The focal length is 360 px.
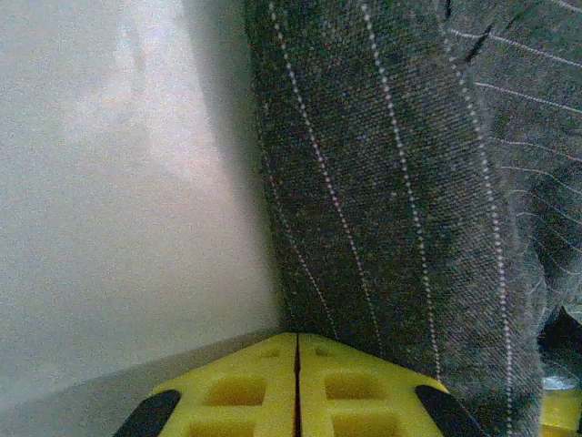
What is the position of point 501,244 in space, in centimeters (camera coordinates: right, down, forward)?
(3.8, 0.5, 6.4)

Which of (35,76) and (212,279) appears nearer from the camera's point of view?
(35,76)

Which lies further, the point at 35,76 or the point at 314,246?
the point at 314,246

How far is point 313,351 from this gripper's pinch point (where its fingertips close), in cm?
1.6

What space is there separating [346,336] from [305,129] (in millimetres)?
46

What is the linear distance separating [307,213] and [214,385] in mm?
37

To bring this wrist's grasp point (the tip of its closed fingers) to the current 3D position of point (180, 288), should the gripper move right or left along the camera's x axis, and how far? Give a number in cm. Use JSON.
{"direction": "left", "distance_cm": 2.5}

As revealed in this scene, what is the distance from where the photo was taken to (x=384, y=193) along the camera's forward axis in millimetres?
64

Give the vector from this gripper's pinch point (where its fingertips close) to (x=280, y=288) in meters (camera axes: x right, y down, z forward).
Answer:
(-0.004, -0.018, -0.007)

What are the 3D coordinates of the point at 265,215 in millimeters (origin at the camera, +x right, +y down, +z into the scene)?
(-6, -1, 78)

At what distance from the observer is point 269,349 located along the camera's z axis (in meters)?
0.081

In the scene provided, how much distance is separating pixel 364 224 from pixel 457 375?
3.7 centimetres

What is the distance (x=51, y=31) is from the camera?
0.048 meters

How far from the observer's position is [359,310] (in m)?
0.074

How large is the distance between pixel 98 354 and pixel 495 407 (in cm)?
8.1

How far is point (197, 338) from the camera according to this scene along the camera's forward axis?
8.1cm

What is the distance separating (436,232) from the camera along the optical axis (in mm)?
64

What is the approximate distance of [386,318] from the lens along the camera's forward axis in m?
0.073

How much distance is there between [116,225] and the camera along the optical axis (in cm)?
6.3

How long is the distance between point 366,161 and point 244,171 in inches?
0.97

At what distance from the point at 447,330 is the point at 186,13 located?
0.073m

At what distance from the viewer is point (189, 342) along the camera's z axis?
8.1 centimetres

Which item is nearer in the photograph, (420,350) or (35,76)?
(35,76)

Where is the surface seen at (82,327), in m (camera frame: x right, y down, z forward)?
(-0.039, 0.020, 0.066)
